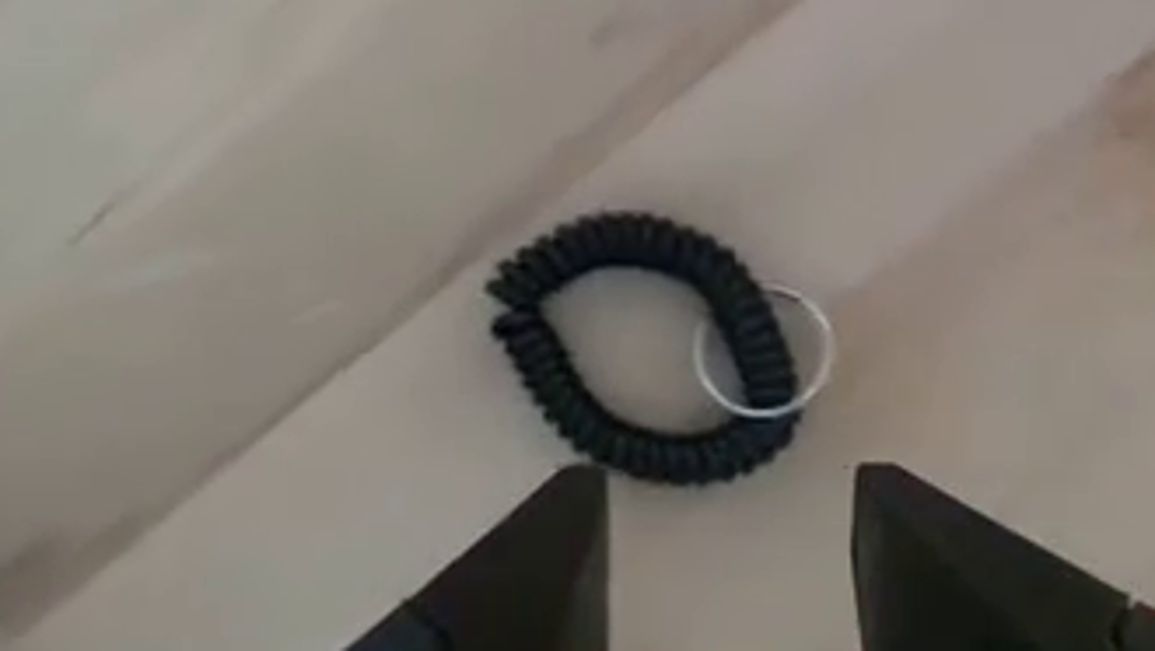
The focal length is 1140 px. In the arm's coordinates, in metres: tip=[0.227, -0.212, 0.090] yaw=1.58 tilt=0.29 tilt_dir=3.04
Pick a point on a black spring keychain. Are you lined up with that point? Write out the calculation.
Black spring keychain: pixel (642, 243)
Where the gripper would land: (673, 393)
Offset right in the picture ≈ -0.006 m
Offset up in the picture ≈ 0.028 m
Picture right, in the arm's axes = (cos(yaw), sin(yaw)) = (cos(1.58), sin(1.58)) = (-0.009, 1.000)
Picture up, in the arm's axes = (-sin(yaw), cos(yaw)) = (-1.000, -0.009)
Move = offset right · picture right + offset up · picture up = -0.006 · (-0.009, 1.000) + 0.028 · (-1.000, -0.009) = (-0.028, -0.006) m
Target = tip + move = (0.227, -0.212) + (-0.028, -0.006) = (0.199, -0.218) m
Distance to move = √((-0.028)² + (-0.006)²) = 0.029 m
Lined up (within 0.02 m)? 0.029 ≥ 0.02, so no
